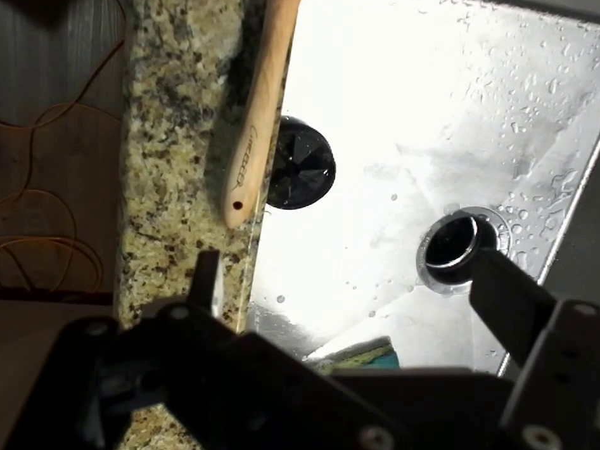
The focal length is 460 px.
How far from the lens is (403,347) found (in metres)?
0.595

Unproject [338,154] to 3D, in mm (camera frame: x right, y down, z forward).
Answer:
(38, -71, 475)

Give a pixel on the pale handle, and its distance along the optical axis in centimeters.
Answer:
[261,123], 26.3 centimeters

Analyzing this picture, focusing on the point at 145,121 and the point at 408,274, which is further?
the point at 408,274

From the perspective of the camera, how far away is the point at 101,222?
1.138 metres

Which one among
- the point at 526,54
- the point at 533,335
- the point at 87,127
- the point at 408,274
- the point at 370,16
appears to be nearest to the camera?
the point at 533,335

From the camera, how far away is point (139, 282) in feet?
1.016

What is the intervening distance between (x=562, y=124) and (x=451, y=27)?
169 mm

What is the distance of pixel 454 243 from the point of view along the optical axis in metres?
0.566

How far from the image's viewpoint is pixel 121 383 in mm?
107

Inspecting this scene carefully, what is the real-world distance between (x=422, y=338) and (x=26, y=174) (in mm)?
958

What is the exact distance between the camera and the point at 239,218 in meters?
0.290

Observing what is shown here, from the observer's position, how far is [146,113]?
26.9 centimetres

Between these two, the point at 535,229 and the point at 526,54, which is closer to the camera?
the point at 526,54

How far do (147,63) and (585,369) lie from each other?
24.9 cm

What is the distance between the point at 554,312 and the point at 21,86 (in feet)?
3.744

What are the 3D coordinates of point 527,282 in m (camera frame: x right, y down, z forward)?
(0.065, 0.017, 0.139)

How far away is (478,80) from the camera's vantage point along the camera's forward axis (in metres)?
0.475
